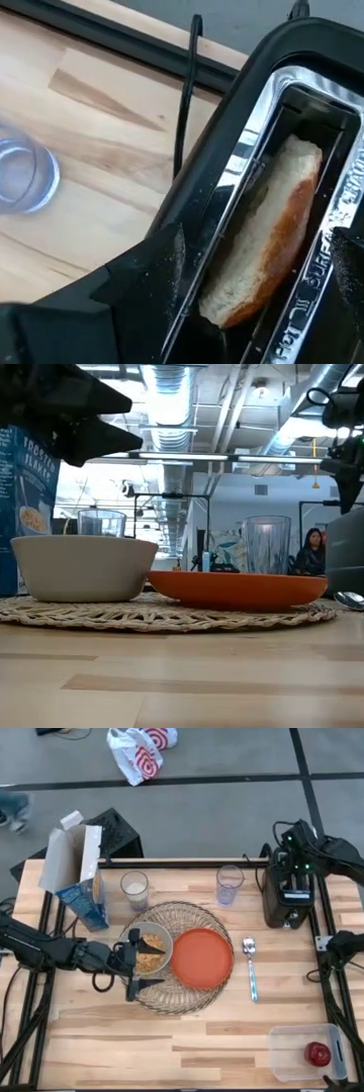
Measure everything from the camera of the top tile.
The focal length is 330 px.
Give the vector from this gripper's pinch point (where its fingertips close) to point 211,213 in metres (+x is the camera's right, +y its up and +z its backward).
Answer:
(-0.014, 0.008, -0.015)

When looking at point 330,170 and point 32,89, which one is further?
point 32,89

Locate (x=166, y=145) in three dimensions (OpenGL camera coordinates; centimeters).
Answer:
(-1.2, 3.1, -28.8)

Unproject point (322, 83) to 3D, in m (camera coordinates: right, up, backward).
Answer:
(0.057, 0.041, -0.128)

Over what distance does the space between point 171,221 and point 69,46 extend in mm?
243

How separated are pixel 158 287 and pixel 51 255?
21.9cm

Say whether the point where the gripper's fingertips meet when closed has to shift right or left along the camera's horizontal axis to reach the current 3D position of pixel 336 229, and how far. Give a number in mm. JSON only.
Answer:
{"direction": "right", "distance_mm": 24}

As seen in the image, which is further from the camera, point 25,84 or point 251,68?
point 25,84

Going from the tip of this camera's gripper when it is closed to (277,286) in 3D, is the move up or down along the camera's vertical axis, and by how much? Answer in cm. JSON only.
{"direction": "down", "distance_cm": 2.2}

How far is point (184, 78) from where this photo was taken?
11.33 inches

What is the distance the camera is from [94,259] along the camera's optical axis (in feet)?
0.907

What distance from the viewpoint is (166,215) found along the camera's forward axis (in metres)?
0.124

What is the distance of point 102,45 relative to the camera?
0.989 feet

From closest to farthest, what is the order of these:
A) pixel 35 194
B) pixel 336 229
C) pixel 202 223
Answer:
1. pixel 336 229
2. pixel 202 223
3. pixel 35 194

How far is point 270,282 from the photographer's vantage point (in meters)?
0.121

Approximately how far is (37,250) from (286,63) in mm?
239

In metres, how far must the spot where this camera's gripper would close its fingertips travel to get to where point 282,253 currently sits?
0.020

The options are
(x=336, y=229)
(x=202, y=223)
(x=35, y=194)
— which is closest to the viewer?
(x=336, y=229)

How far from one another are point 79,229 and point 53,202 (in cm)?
3.1

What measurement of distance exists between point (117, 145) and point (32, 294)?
5.30 inches

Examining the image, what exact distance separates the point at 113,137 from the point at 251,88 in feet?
0.595

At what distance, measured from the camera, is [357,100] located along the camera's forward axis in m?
0.127

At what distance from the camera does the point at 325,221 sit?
0.121m

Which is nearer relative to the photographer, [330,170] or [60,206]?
[330,170]

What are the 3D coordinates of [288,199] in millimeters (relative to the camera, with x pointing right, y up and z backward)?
(41, -7, -121)

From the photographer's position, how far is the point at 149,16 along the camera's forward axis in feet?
0.948

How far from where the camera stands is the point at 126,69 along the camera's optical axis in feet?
0.981
